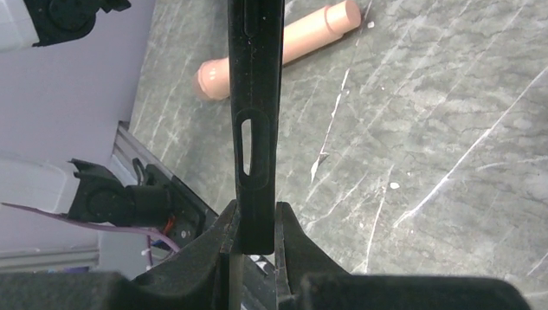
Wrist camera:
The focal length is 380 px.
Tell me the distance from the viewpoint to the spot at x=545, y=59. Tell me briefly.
22.9 cm.

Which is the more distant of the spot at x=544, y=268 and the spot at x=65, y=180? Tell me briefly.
The spot at x=65, y=180 is more distant.

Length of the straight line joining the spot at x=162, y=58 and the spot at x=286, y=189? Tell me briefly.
Looks like 39.3 cm.

